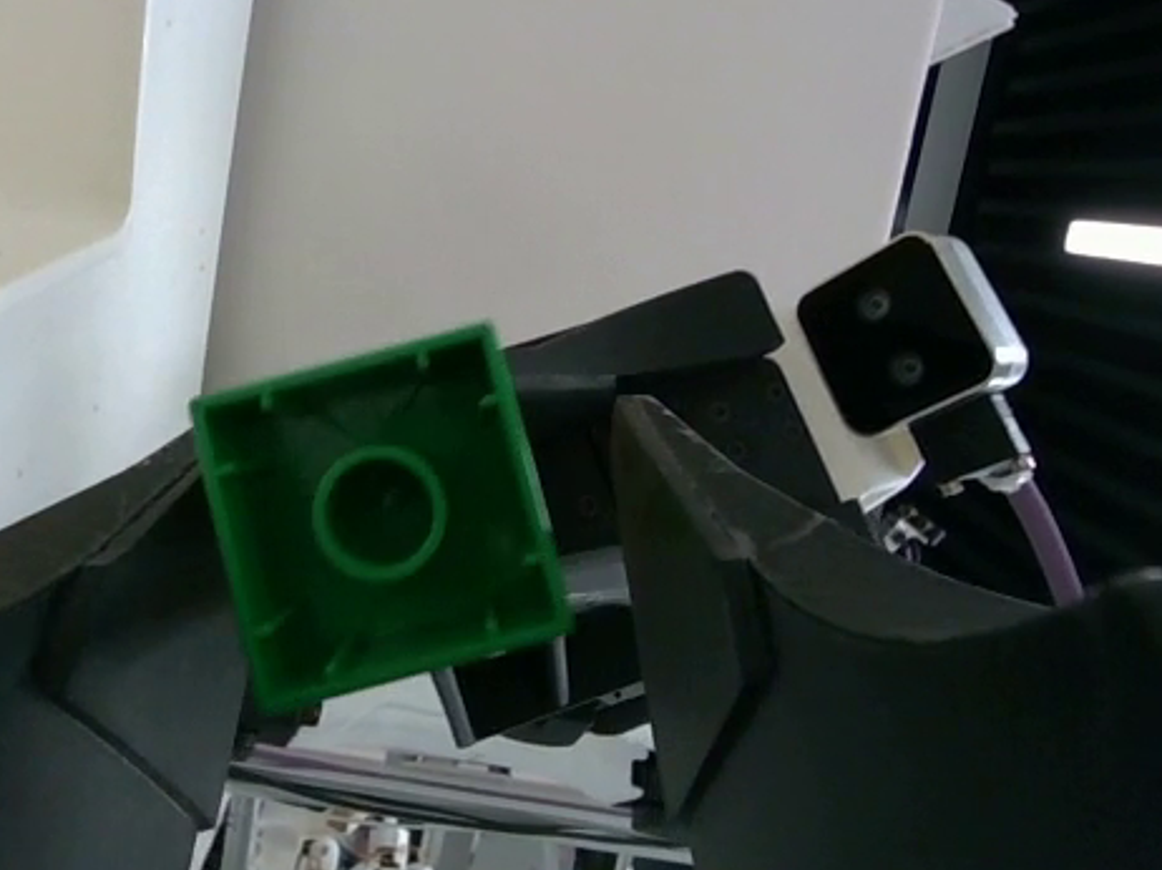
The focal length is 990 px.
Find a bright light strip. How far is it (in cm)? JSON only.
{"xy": [1102, 242], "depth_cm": 303.0}
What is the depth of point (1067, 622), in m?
0.042
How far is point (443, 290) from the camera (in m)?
0.822
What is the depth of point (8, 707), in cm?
6.5
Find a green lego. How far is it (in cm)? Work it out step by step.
Pixel: (370, 481)
Edges: (224, 559), (536, 478)
Size in the image = √((536 - 224)² + (559 - 478)²) = 322 px
Actual size ≈ 3.4 cm
Depth = focal length · actual size / size in the image = 990 · 3.4 / 322 = 10.5 cm
